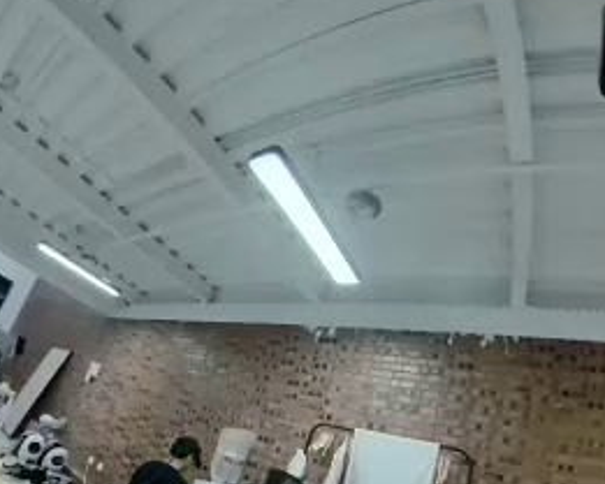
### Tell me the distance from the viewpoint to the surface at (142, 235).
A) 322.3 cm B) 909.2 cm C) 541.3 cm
A) 322.3 cm

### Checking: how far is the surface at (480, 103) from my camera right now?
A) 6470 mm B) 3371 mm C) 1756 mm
C) 1756 mm

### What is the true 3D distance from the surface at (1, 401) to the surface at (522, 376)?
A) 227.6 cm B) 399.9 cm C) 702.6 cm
C) 702.6 cm

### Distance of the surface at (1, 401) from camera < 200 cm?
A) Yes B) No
B) No

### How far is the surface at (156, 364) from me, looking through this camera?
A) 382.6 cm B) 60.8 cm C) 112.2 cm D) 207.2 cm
A) 382.6 cm

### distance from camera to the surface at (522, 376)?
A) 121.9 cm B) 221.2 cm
B) 221.2 cm

